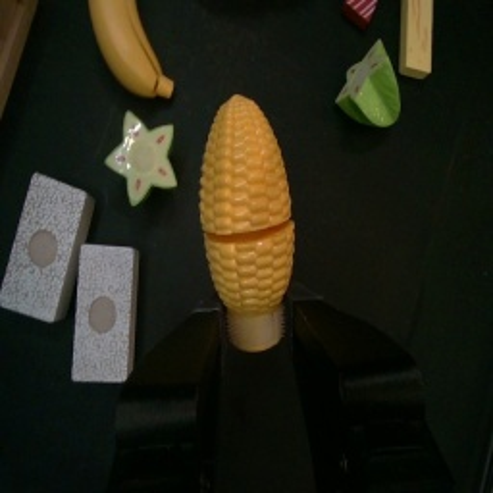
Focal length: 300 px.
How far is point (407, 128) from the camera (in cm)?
30.5
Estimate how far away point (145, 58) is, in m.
0.242
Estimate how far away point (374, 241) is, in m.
0.294
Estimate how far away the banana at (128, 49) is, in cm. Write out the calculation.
True span ≈ 3.6 cm
Edges: (104, 60), (146, 41)
Span in the image = √((146 - 104)² + (60 - 41)²) = 46 px
Distance = focal length · true span / span in the image = 300 · 3.6 / 46 = 23.5 cm
